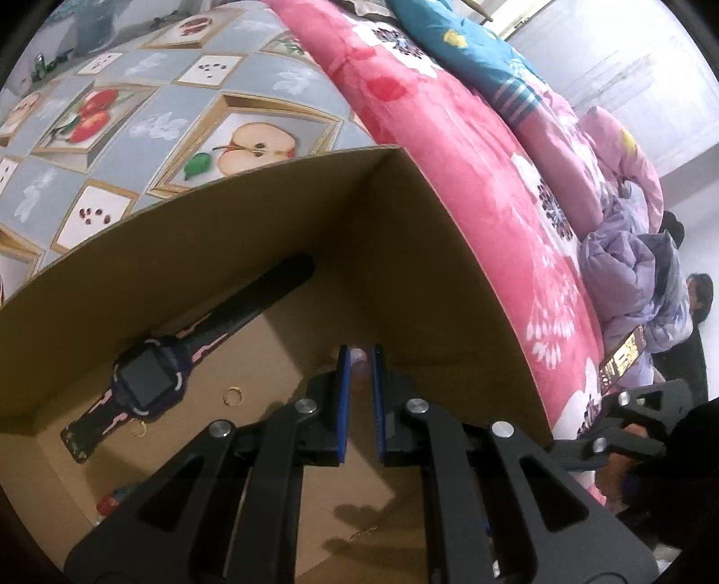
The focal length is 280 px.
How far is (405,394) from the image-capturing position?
86mm

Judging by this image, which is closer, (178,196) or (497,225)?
(178,196)

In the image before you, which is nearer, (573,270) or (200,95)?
(200,95)

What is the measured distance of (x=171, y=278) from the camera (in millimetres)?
98

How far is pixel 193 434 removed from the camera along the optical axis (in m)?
0.129

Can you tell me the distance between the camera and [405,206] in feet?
0.398

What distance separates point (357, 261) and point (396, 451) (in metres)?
0.124

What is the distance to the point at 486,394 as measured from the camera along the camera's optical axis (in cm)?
13.6

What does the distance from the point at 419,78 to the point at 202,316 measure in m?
0.405

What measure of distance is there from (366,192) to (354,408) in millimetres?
142

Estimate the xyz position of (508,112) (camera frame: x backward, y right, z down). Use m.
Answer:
(-0.404, 0.286, -0.342)

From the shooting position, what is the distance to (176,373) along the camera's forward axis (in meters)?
0.125

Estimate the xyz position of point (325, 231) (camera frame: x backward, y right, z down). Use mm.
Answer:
(-172, -23, -35)

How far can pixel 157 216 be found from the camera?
0.202ft

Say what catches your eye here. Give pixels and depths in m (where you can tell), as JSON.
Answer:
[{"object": "dark smartwatch", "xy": [151, 382], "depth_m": 0.116}, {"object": "fruit-print mat", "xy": [148, 117]}, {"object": "cardboard box", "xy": [270, 193], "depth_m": 0.094}]

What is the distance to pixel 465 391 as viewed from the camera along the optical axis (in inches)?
5.88

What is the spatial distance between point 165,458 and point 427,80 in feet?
1.718

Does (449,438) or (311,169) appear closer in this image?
(449,438)
